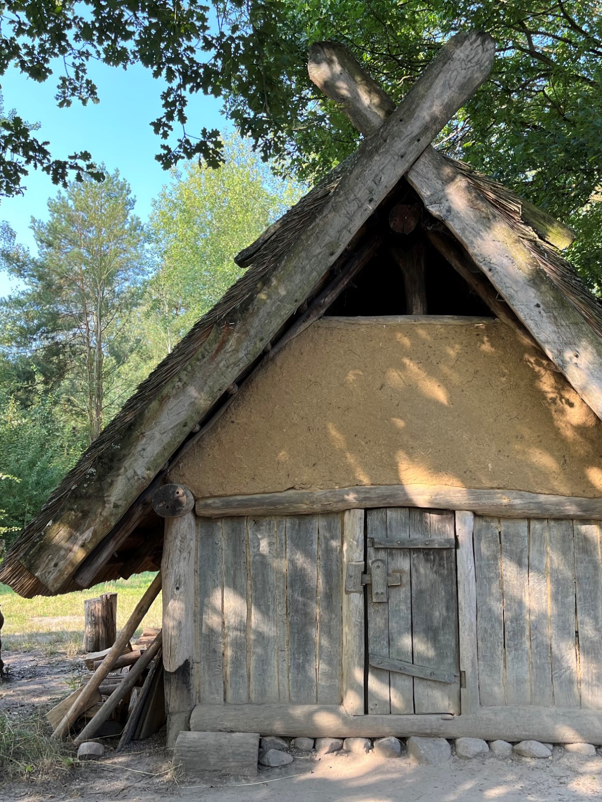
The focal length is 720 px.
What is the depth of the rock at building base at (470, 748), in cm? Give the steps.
Edge pixels: (454, 748), (489, 748)
Real size ≈ 22.6 cm
Size in the image = 489 - 454 = 35 px
Depth = focal length * real size / size in the image = 720 * 22.6 / 35 = 464.9 cm
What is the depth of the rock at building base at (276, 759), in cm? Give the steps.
Edge pixels: (258, 759), (293, 759)
Real size ≈ 22.8 cm
Size in the image = 293 - 258 = 35 px
Depth = focal length * real size / size in the image = 720 * 22.8 / 35 = 469.0 cm
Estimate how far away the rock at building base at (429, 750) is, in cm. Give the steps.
Edge pixels: (406, 749), (451, 751)
Real size ≈ 29.5 cm
Size in the image = sqrt((451 - 406)^2 + (751 - 749)^2) = 45 px
Depth = focal length * real size / size in the image = 720 * 29.5 / 45 = 472.0 cm
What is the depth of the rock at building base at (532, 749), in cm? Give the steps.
Edge pixels: (513, 747), (551, 750)
Real size ≈ 25.2 cm
Size in the image = sqrt((551 - 513)^2 + (750 - 747)^2) = 38 px
Depth = focal length * real size / size in the image = 720 * 25.2 / 38 = 477.5 cm
